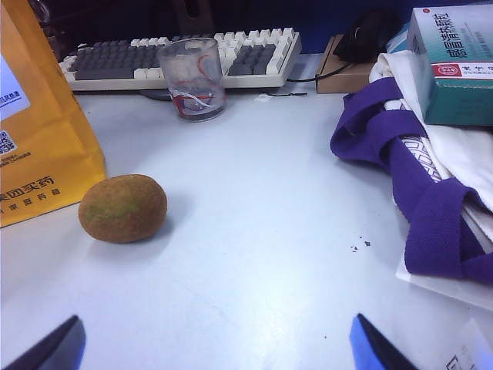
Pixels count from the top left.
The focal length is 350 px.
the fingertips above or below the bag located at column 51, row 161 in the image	below
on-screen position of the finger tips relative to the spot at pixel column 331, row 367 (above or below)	above
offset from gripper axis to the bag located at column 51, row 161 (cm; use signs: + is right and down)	[-18, 7]
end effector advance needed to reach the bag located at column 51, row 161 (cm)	23
